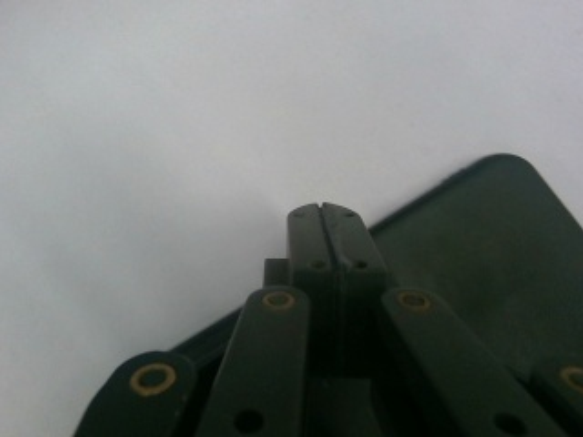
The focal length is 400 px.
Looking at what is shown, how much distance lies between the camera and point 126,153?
144mm

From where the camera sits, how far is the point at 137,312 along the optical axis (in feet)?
0.435

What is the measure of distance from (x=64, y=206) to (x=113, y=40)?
68mm

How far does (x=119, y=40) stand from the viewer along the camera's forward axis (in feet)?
0.503

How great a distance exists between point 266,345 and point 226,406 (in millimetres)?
13

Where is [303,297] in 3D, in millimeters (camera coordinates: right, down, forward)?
(2, 14, 73)

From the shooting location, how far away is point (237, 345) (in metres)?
0.060

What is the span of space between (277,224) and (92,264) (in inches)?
2.61

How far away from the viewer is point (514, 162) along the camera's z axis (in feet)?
0.435

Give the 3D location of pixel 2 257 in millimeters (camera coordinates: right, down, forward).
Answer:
(-103, 14, 138)

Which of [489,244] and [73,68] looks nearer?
[489,244]

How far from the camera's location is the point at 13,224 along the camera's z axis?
14.0 cm

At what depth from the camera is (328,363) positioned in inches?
3.05

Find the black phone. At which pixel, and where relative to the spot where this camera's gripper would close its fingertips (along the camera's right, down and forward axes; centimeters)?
(525, 274), offset (6.6, 1.1, 1.0)

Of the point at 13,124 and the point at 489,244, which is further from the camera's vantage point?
the point at 13,124

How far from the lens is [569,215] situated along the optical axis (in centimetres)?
12.7
